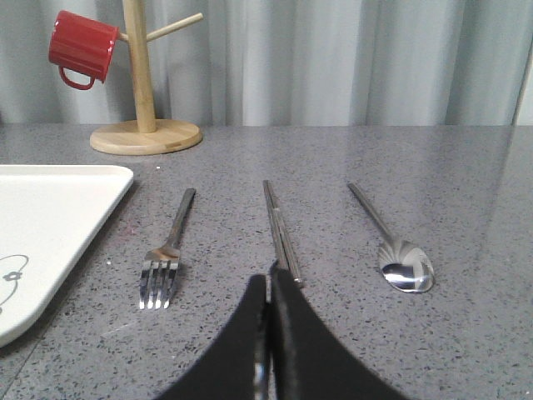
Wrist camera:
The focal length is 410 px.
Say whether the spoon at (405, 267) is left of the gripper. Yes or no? no
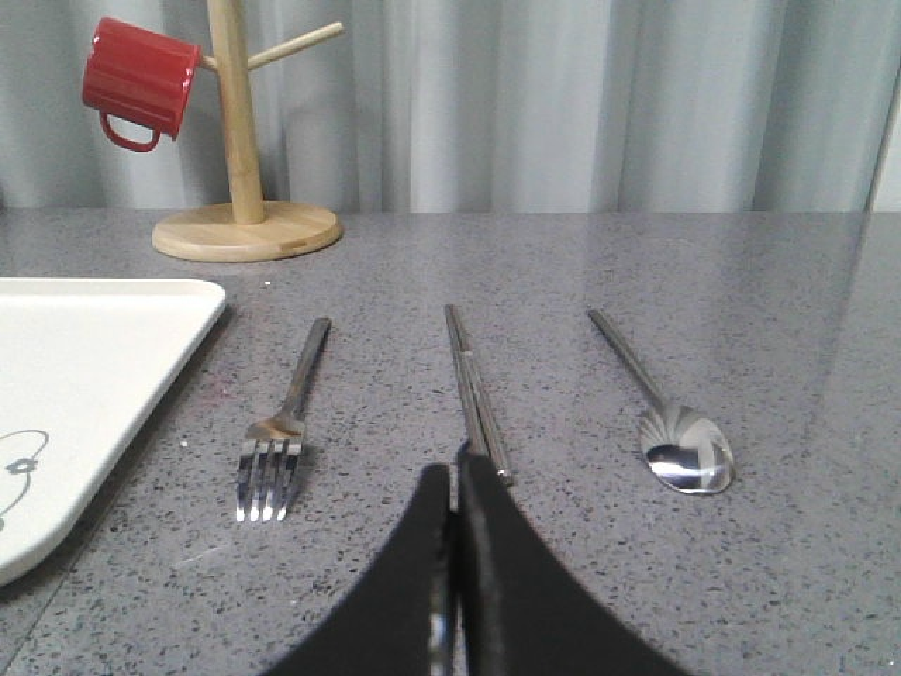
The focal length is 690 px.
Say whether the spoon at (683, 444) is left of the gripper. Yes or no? no
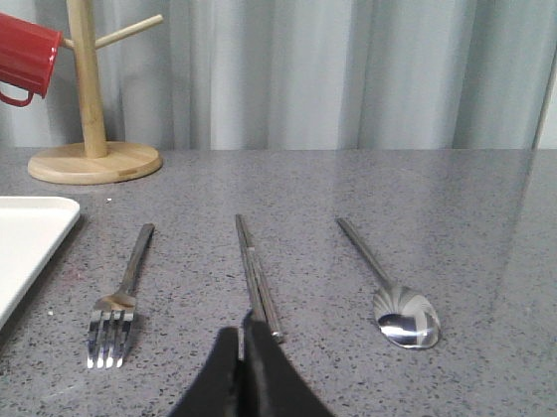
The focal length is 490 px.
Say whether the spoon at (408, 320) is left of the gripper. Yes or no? no
